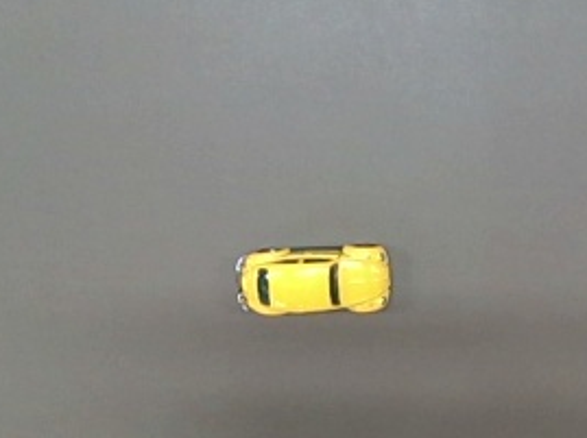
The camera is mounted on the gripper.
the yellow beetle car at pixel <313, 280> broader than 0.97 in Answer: yes
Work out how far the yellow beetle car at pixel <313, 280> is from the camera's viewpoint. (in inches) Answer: 22.9 in
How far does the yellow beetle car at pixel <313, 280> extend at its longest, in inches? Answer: 4.2 in
